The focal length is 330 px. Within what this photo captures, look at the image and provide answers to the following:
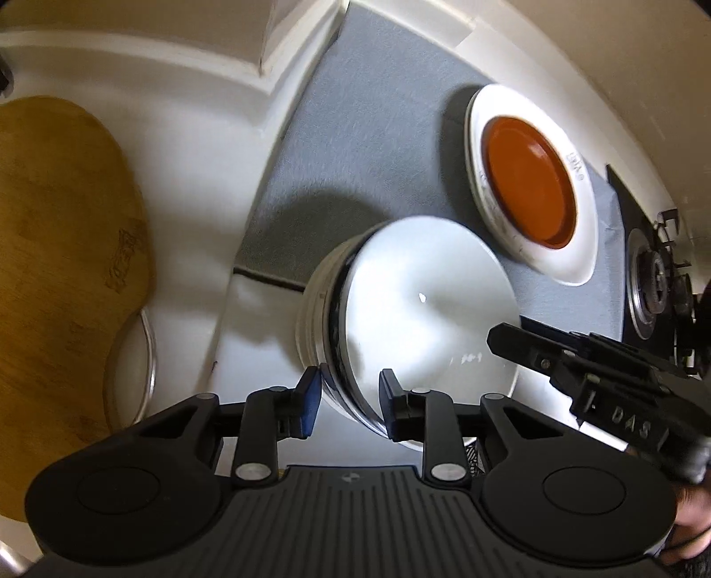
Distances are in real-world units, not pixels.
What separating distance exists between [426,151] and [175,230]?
0.704ft

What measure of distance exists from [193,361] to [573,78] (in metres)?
0.64

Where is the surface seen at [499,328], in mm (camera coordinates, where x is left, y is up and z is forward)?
(-80, -16, 169)

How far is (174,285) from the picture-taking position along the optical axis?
19.9cm

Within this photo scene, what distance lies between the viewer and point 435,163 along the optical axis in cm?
27.3

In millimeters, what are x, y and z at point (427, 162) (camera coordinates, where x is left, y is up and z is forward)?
(-66, 117, 270)

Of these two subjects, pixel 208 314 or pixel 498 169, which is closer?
pixel 208 314

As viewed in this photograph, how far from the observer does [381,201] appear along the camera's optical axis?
25.0 cm

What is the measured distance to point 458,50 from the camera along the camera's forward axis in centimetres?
31.1

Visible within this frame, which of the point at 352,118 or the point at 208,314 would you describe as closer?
the point at 208,314

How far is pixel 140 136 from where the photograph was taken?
0.625 ft

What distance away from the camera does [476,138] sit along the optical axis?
0.26 m

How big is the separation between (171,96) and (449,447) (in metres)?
0.27

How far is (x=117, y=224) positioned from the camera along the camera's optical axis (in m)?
0.17

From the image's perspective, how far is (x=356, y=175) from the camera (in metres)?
0.24

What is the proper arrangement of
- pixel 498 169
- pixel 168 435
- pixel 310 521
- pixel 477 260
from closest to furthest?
pixel 310 521, pixel 168 435, pixel 477 260, pixel 498 169

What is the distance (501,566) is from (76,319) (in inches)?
9.12

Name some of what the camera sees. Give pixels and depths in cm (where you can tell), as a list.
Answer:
- grey mat (369,134): 25.0 cm
- white ribbed bowl (313,311)
- wooden cutting board (58,267)
- gas burner (653,289)
